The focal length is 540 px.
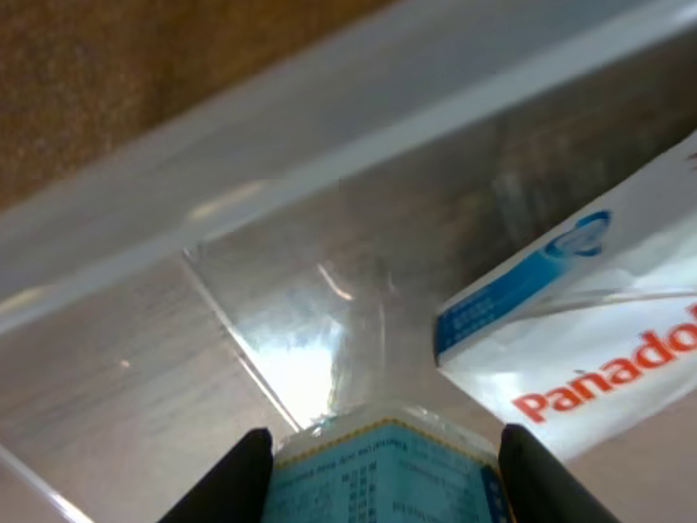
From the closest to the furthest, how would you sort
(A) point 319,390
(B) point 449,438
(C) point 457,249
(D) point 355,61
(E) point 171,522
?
(E) point 171,522
(B) point 449,438
(D) point 355,61
(C) point 457,249
(A) point 319,390

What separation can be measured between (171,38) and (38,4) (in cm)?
3.0

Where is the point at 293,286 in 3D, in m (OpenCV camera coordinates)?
(-0.015, 0.007, 0.156)

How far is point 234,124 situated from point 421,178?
0.158 feet

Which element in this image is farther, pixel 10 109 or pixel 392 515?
pixel 10 109

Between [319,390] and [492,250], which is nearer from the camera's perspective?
[492,250]

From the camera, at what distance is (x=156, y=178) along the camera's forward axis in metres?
0.144

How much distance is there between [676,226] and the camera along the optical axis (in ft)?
0.319

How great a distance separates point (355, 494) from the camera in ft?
0.244

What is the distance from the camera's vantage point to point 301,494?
0.079 metres

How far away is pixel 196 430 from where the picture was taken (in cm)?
19.1

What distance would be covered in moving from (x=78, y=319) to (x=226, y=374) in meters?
0.048

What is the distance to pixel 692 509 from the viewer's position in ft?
0.614

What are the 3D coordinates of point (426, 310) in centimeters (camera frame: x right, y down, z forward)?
(2.3, 1.4, 15.5)

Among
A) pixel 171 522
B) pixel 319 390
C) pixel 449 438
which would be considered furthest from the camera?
pixel 319 390

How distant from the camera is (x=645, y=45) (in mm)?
112

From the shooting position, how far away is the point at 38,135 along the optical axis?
14.2 cm

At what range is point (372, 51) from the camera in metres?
0.121

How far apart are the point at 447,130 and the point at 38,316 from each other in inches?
5.39

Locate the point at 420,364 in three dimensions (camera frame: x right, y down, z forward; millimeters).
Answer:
(23, 32, 166)

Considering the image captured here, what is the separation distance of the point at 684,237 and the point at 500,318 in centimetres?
4.0

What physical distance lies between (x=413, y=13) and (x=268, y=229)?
6.6 cm

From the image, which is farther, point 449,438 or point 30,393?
point 30,393
